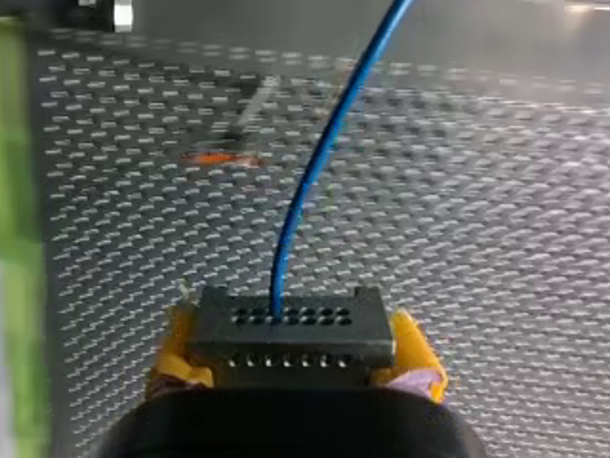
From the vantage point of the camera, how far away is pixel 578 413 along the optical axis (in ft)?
1.848

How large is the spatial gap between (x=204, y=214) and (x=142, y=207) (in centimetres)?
5.6

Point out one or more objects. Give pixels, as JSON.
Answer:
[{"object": "black connector", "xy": [290, 334]}, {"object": "blue cable", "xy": [325, 151]}]

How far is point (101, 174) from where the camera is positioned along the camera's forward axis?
48.7 centimetres

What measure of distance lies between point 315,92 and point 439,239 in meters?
0.162

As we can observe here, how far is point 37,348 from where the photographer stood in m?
0.576

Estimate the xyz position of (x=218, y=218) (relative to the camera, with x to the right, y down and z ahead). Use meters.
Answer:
(-0.076, -0.009, 0.497)

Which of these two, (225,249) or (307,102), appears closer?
(307,102)

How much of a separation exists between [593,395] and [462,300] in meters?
0.167

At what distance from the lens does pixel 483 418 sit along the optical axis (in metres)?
0.575

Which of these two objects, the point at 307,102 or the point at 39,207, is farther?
the point at 39,207

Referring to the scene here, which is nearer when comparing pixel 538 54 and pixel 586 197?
pixel 538 54

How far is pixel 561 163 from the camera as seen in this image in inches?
17.85

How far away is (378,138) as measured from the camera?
0.457 metres

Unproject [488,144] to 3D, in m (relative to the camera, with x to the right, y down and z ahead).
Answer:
(0.141, -0.065, 0.451)

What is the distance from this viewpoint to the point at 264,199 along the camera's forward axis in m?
0.486

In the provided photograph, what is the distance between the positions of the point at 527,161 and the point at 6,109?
1.376 feet

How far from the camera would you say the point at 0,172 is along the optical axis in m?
0.493
